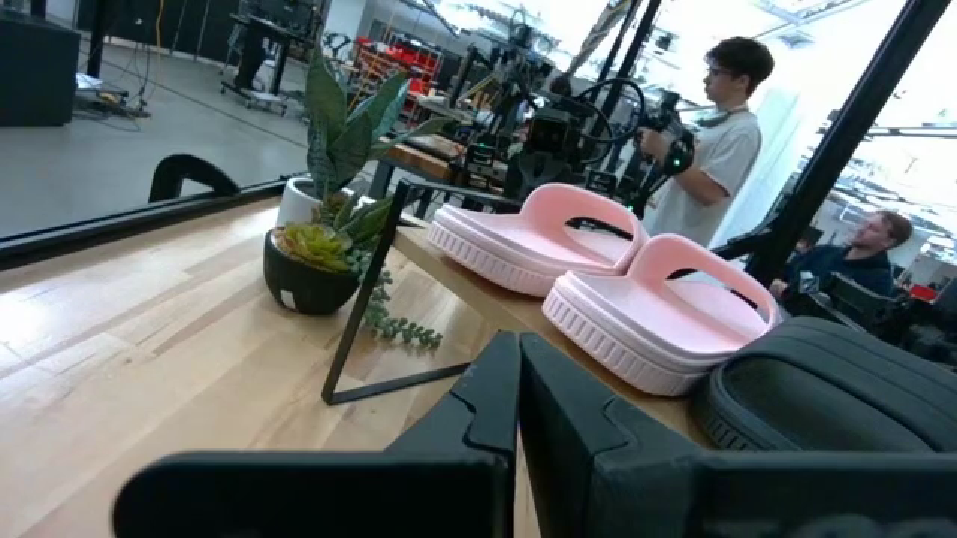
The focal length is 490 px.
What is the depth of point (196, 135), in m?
3.797
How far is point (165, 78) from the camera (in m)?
4.691
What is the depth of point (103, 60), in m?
3.892
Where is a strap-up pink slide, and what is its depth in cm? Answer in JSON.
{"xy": [519, 247], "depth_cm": 27.7}
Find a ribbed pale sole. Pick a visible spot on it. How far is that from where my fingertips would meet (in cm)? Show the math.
Where the fingertips would meet: at (527, 357), depth ≈ 11.0 cm
Ribbed pale sole: at (663, 381), depth ≈ 22.3 cm
Forward = object depth − fingertip depth = 22.3 − 11.0 = 11.3 cm
Right of the fingertips ≈ 7.4 cm
Down from the fingertips ≈ 3.1 cm
Distance = √(forward² + right² + down²) = √(11.3² + 7.4² + 3.1²) = 13.9 cm
